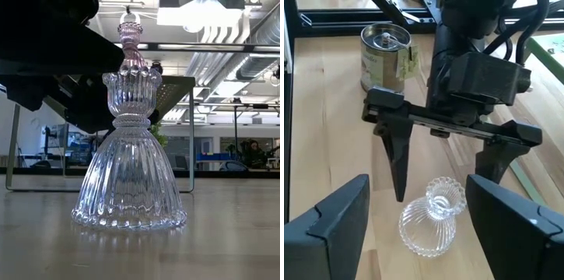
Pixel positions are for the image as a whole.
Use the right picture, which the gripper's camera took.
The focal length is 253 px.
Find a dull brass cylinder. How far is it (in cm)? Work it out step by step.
Pixel: (385, 57)
Edge pixels: (361, 58), (418, 58)
Span in pixels = 418 - 361 = 57 px
Actual span ≈ 8.7 cm
Distance = focal length * actual span / span in pixels = 253 * 8.7 / 57 = 38.6 cm
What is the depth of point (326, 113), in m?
0.40
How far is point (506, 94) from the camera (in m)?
0.20
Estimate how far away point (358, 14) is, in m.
0.55
